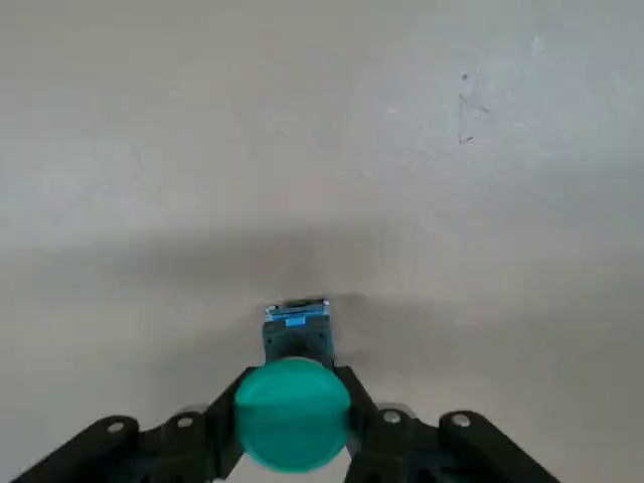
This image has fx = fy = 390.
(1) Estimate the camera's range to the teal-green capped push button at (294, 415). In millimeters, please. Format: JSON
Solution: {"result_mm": 123}
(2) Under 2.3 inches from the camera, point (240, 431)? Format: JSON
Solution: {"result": false}
